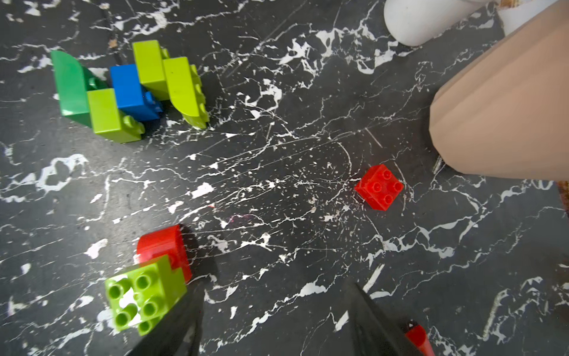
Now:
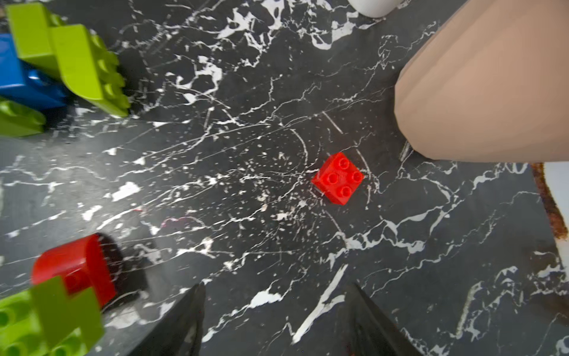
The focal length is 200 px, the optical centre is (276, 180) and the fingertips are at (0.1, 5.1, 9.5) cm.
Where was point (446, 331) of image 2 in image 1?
[473, 333]
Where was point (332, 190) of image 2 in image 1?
[375, 197]
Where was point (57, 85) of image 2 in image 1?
[158, 103]
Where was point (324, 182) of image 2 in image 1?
[369, 189]
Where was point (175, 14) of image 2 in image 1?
[245, 44]
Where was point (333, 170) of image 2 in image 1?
[377, 180]
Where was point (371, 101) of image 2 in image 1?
[408, 119]
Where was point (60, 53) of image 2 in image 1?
[170, 79]
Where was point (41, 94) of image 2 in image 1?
[149, 110]
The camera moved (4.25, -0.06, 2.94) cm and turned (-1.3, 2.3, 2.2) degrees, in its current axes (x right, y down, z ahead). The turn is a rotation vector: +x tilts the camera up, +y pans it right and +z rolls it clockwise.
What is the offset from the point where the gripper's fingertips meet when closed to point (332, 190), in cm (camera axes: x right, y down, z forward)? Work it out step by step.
Same point in image 1: (375, 197)
Lens distortion: small
Without the rotation = (375, 197) rotated by (1.3, -2.3, -2.2) degrees = (366, 189)
Parallax in x = 366 − 332 = 34 px
Pixels from centre = 366 − 276 = 90 px
Depth = (focal length × move right − pixels from centre × move ahead) / parallax = (200 × 4.25 − 90 × 2.94) / 34 = (850 − 264.6) / 34 = 585.4 / 34 = 17.2 cm
Right of the camera = (x − centre x) × depth / focal length = (332 − 276) × 17.2 / 200 = 4.8 cm
Down from the camera = (y − centre y) × depth / focal length = (190 − 180) × 17.2 / 200 = 0.9 cm
From the fingertips = (right, down, depth) − fingertips = (4.8, 0.9, 17.2) − (0.1, 5.1, 9.5) = (4.7, -4.2, 7.7) cm
Between the fingers? no
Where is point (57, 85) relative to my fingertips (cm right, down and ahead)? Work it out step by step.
Same point in image 1: (158, 103)
Lens distortion: small
Without the rotation = (158, 103) rotated by (1.3, -2.3, -2.2) degrees = (143, 101)
Parallax in x = 143 − 57 = 86 px
Pixels from centre = 143 − 276 = -133 px
Depth = (focal length × move right − pixels from centre × move ahead) / parallax = (200 × 4.25 − (-133) × 2.94) / 86 = (850 − (-391.02)) / 86 = 1241.02 / 86 = 14.4 cm
Right of the camera ≈ -15.8 cm
Down from the camera ≈ -6.4 cm
From the fingertips = (right, down, depth) − fingertips = (-15.8, -6.4, 14.4) − (0.1, 5.1, 9.5) = (-15.9, -11.5, 4.9) cm
Between the fingers? no
